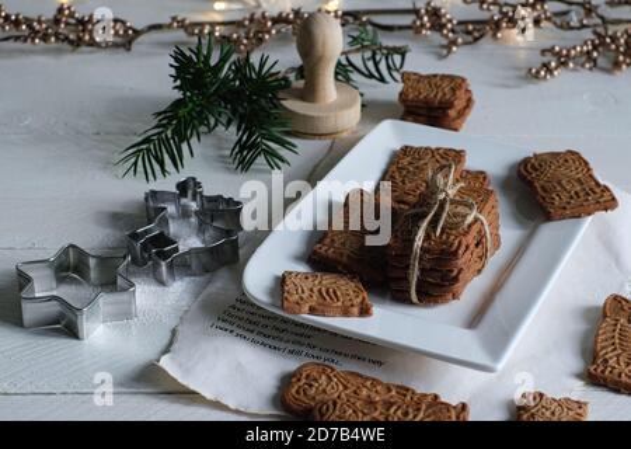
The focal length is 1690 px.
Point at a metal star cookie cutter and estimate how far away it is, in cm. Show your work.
Location: (76, 303)
Edges: (20, 291), (135, 291)
Span in pixels = 135 − 20 = 115 px
True span ≈ 7.6 cm
Depth = focal length × true span ÷ span in pixels = 1690 × 7.6 ÷ 115 = 111.7 cm
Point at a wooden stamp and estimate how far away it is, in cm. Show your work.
Location: (320, 83)
Edges: (319, 13), (323, 138)
Span in pixels = √((323 − 319)² + (138 − 13)²) = 125 px
True span ≈ 9.6 cm
Depth = focal length × true span ÷ span in pixels = 1690 × 9.6 ÷ 125 = 129.8 cm
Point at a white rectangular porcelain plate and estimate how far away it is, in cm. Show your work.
Location: (481, 300)
Edges: (260, 247), (560, 267)
Span in pixels = √((560 − 260)² + (267 − 247)²) = 301 px
True span ≈ 19.5 cm
Depth = focal length × true span ÷ span in pixels = 1690 × 19.5 ÷ 301 = 109.5 cm
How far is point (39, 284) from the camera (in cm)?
112.4
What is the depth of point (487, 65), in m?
1.440
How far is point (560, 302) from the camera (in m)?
1.113
